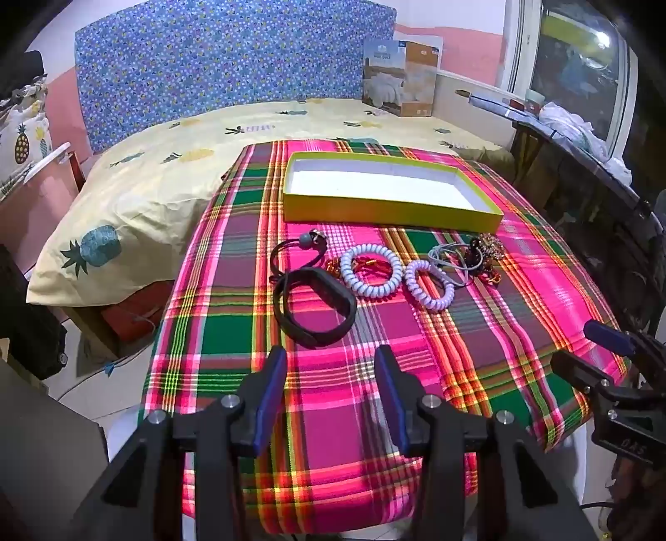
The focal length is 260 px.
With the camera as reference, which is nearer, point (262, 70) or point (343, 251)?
point (343, 251)

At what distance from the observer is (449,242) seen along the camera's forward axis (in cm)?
27.3

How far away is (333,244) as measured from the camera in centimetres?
25.0

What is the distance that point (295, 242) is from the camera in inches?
9.81

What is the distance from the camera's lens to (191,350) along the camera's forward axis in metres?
0.16

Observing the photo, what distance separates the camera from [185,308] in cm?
18.3

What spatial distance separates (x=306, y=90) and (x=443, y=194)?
141.1cm

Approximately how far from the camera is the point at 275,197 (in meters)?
0.31

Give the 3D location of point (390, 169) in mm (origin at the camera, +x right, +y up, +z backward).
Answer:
(98, 187, -374)

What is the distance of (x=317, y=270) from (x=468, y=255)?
161mm

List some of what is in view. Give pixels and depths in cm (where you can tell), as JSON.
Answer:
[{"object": "shallow yellow box", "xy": [377, 211], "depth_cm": 26.6}, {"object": "cluttered dark shelf", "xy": [583, 158]}, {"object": "pineapple-print sheet", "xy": [137, 187], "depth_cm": 46.8}, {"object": "cardboard package", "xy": [402, 79], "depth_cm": 107.0}, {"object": "grey bead", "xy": [305, 239], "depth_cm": 23.9}, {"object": "black wristband", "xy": [314, 306], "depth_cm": 19.7}]

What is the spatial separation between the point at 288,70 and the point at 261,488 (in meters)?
1.69

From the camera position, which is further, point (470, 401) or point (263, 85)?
point (263, 85)

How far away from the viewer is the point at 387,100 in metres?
1.26

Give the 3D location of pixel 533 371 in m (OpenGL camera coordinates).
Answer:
(0.175, -0.074, -0.159)

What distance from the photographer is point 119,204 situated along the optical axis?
0.42m

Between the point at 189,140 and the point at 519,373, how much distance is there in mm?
1080

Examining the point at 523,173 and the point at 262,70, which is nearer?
the point at 523,173
